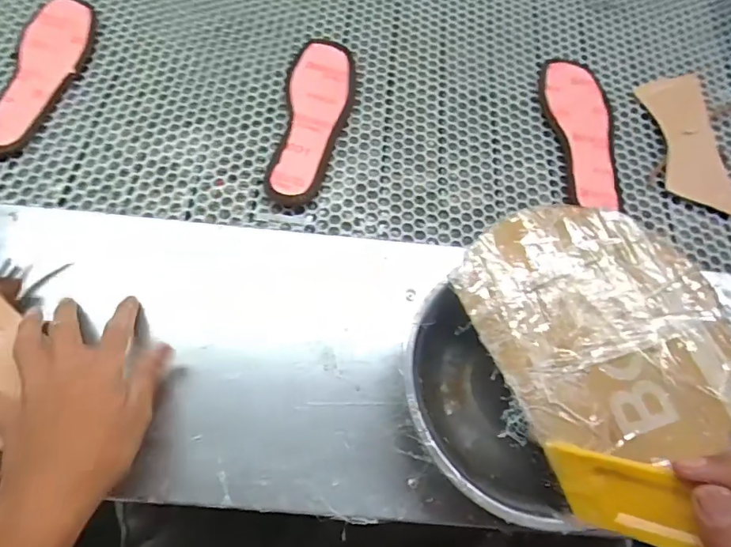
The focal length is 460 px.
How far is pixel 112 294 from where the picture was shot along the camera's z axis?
1.379ft

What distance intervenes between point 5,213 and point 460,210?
459mm

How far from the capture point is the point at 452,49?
618 millimetres

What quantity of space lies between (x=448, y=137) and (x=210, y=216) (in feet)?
0.954

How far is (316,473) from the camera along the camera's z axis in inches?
14.36

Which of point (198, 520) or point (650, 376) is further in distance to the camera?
point (198, 520)

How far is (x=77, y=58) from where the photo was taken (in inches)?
21.88

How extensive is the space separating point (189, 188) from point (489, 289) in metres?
0.332

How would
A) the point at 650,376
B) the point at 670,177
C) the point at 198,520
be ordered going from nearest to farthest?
the point at 650,376 → the point at 198,520 → the point at 670,177

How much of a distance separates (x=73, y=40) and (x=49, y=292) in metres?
0.347

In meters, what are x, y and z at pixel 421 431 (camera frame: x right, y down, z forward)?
(0.039, 0.111, 0.324)

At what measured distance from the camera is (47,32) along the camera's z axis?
0.568m

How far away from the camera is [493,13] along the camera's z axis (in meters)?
0.645

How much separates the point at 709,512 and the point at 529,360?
162 millimetres

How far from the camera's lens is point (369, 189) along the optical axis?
0.510 m

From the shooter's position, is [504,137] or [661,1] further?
[661,1]

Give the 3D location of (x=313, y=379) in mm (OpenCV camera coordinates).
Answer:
(-45, 91, 395)

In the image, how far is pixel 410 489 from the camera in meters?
0.363

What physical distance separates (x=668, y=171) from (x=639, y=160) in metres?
0.034

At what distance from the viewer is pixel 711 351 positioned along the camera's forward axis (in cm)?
35.9

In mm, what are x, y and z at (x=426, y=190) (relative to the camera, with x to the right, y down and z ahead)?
(69, -94, 515)

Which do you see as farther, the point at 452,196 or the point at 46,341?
the point at 452,196

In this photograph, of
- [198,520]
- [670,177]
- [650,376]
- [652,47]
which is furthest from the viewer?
[652,47]
